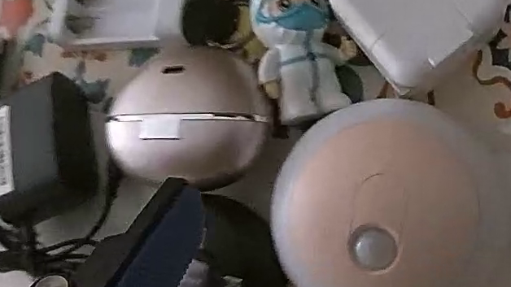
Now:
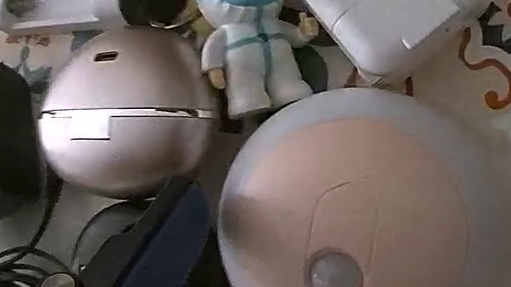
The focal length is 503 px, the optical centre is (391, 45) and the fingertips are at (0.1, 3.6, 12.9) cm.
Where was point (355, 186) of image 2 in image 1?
[388, 177]
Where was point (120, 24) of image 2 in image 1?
[180, 43]
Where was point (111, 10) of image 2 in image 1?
[171, 30]
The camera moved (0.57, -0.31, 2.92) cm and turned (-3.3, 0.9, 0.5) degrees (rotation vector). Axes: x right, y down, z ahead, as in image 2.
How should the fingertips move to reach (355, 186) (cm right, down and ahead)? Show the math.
In image 1: (388, 177)
Lens distortion: small
Without the rotation = (388, 177) rotated by (3.3, -0.9, -0.5) degrees = (381, 147)
Shift in y = 147 − 186 = -39 px
Pixels from centre = 147 − 45 = 102 px
Depth = (focal length × move down − pixels from centre × move ahead) / shift = (503 × (-0.31) − 102 × 2.92) / (-39) = (-155.93 − 297.84) / (-39) = -453.77 / (-39) = 11.6 cm
Right of the camera ≈ -0.9 cm
Down from the camera ≈ 3.4 cm
From the fingertips = (right, down, depth) − fingertips = (-0.9, 3.4, 11.6) − (0.1, 3.6, 12.9) = (-1.0, -0.2, -1.3) cm
Is that point where the fingertips would close? yes
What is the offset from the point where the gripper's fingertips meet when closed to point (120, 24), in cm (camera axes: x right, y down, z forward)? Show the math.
In image 1: (180, 43)
Lens distortion: too large to triangulate
Depth by eye ≈ 14.9 cm
Right of the camera ≈ -9.0 cm
Down from the camera ≈ -0.7 cm
From the fingertips = (right, down, depth) − fingertips = (-9.0, -0.7, 14.9) − (0.1, 3.6, 12.9) = (-9.1, -4.3, 2.0) cm
Is that point where the fingertips would close? no
